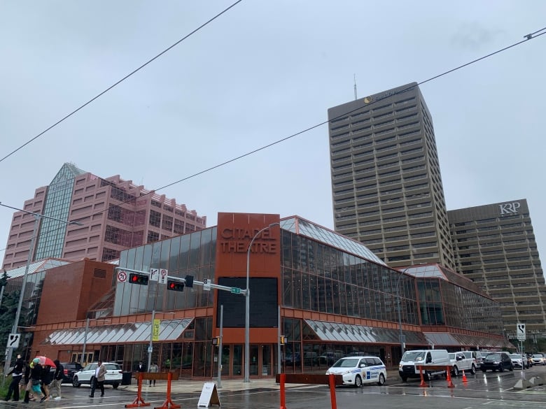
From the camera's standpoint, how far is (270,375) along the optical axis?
1283 inches

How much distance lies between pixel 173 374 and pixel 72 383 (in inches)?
870

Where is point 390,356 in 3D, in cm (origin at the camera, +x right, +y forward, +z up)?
(1350, 4741, -1749)

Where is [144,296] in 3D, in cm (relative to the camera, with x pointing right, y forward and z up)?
(-1320, 4231, -942)

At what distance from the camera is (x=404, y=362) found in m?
27.0

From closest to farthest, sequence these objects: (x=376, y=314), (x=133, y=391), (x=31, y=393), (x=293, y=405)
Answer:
(x=293, y=405) → (x=31, y=393) → (x=133, y=391) → (x=376, y=314)

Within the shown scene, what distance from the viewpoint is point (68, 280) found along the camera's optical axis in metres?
53.3

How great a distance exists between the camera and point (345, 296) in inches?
1726

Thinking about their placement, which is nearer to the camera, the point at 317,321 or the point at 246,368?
the point at 246,368

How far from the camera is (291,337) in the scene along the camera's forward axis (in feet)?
114

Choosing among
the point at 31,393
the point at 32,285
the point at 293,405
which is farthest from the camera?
the point at 32,285

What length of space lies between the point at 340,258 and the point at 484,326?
4715cm

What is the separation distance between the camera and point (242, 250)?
3553 centimetres

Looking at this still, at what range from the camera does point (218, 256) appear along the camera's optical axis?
3544 cm

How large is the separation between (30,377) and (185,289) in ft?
71.8

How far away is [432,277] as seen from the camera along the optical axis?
61.1 metres

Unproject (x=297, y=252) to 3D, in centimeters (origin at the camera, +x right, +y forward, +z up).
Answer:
(233, 3853, -452)

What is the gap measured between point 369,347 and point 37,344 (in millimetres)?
41657

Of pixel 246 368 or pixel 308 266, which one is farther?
pixel 308 266

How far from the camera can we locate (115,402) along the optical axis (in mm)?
17156

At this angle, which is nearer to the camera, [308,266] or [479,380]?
[479,380]

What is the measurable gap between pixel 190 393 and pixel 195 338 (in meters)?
13.2

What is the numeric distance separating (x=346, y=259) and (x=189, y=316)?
60.7ft
